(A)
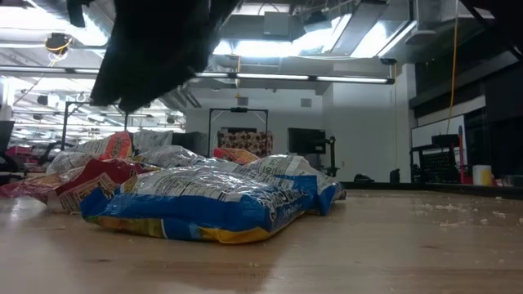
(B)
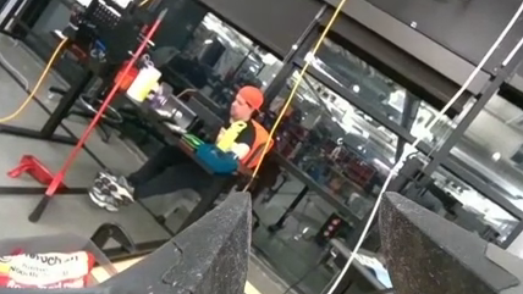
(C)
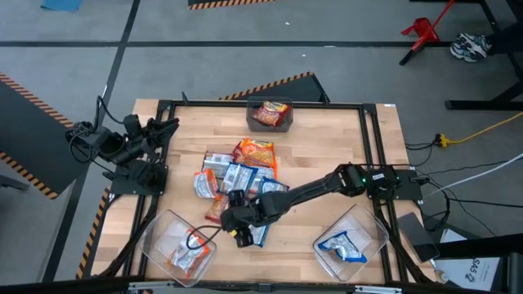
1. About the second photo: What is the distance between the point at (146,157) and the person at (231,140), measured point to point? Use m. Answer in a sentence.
The distance from the point at (146,157) to the person at (231,140) is 1.33 meters.
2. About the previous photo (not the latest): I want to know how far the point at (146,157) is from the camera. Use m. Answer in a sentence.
Seen from the camera, the point at (146,157) lies at a depth of 3.64 meters.
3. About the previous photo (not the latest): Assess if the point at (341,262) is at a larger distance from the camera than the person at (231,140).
nope
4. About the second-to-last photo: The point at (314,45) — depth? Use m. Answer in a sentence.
In camera coordinates, the point at (314,45) has a depth of 3.33 meters.
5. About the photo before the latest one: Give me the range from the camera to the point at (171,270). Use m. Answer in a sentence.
The depth at the point at (171,270) is 0.06 meters.
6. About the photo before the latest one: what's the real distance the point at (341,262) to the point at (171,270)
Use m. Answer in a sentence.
The segment joining the point at (341,262) and the point at (171,270) has a length of 1.32 meters.
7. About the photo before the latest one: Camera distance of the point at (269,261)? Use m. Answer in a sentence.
The depth of the point at (269,261) is 3.53 meters.
